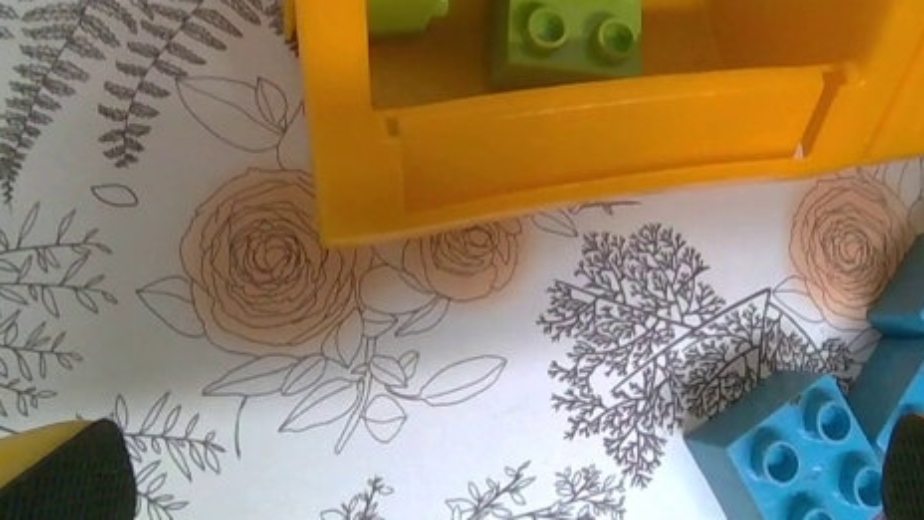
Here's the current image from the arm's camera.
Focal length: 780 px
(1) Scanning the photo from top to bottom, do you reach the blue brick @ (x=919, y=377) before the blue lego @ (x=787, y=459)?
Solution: Yes
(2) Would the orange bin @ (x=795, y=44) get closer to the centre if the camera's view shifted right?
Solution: Yes
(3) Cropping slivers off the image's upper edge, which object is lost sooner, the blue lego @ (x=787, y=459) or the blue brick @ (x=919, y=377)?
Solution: The blue brick
